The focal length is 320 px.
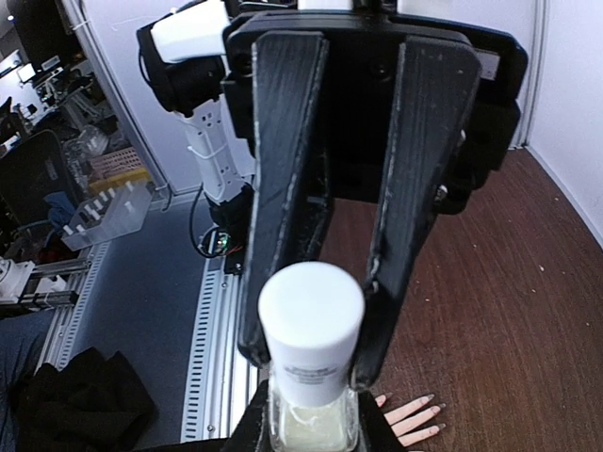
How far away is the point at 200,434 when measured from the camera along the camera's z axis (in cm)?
40.4

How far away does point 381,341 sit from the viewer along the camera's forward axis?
0.174 ft

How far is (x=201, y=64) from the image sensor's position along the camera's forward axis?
36.8 centimetres

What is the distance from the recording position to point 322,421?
0.06 metres

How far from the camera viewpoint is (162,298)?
607mm

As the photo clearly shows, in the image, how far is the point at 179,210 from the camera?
0.79 m

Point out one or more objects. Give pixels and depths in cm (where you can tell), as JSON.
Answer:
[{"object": "white cap", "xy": [311, 325], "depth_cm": 4.4}, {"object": "small clear bottle", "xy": [311, 424]}]

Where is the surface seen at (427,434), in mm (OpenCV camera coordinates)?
(162, 281, 341)

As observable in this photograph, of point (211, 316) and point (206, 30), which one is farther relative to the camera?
point (211, 316)

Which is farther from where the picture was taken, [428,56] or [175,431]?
[175,431]

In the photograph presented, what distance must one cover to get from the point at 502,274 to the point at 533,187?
0.901 ft

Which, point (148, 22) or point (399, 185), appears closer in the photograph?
point (399, 185)

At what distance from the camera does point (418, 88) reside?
0.203ft

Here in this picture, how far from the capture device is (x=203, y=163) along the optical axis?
49.5 centimetres

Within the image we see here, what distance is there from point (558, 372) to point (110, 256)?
38.89 inches

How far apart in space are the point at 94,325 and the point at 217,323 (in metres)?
0.32

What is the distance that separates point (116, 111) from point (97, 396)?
625mm

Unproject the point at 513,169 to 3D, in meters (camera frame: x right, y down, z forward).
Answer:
(0.505, -0.131, 0.658)
